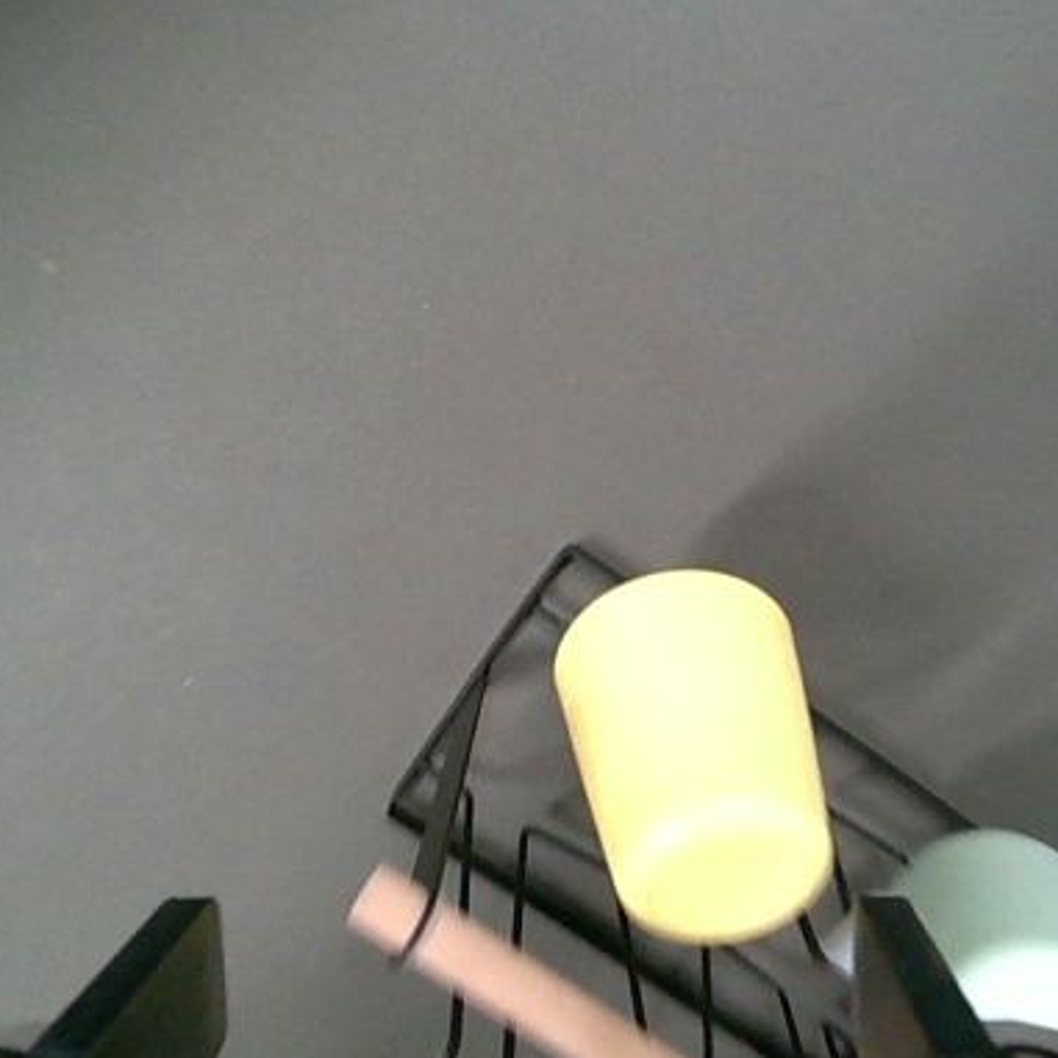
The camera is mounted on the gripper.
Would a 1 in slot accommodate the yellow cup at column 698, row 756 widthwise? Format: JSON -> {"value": false}
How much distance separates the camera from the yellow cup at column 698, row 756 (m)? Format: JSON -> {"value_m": 0.27}
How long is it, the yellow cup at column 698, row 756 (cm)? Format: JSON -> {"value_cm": 10}
